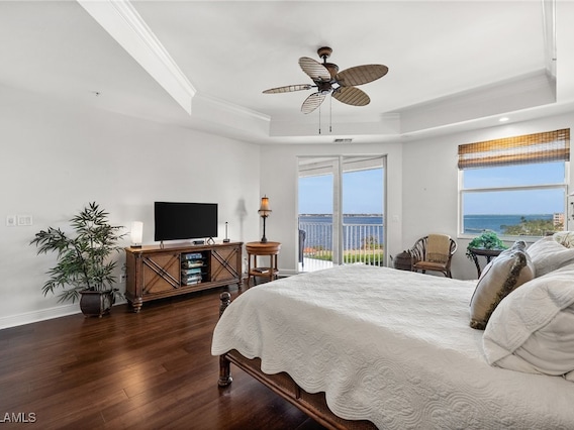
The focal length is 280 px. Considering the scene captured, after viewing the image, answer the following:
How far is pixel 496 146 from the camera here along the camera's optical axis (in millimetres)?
4071

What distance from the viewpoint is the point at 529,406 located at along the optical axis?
2.87 feet

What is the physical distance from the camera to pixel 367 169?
5.38 meters

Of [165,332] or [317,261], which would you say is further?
[317,261]

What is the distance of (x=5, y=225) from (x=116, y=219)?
103 cm

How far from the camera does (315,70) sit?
91.2 inches

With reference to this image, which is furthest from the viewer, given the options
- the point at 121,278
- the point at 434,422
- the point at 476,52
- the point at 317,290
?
the point at 121,278

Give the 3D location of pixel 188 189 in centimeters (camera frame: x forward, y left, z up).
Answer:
(442, 157, 41)

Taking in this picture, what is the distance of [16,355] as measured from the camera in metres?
2.33

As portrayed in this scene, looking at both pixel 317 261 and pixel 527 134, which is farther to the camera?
pixel 317 261

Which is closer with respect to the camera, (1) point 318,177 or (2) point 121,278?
(2) point 121,278

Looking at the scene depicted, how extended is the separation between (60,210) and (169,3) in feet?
8.65

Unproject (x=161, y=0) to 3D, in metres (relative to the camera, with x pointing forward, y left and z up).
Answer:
(2.08, 0.94, 1.61)

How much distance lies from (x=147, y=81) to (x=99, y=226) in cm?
184

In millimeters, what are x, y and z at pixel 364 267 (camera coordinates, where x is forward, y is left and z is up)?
(2654, -744, -510)

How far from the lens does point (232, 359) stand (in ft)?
6.17

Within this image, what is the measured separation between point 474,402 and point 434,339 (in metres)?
0.28

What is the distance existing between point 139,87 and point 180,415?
2964mm

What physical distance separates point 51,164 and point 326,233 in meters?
4.24

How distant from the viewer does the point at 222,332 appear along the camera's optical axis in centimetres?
192

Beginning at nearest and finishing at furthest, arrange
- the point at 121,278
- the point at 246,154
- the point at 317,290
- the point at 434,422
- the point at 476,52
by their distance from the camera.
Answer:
the point at 434,422
the point at 317,290
the point at 476,52
the point at 121,278
the point at 246,154

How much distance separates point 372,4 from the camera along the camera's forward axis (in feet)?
6.89

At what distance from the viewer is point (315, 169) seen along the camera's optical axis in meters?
5.53
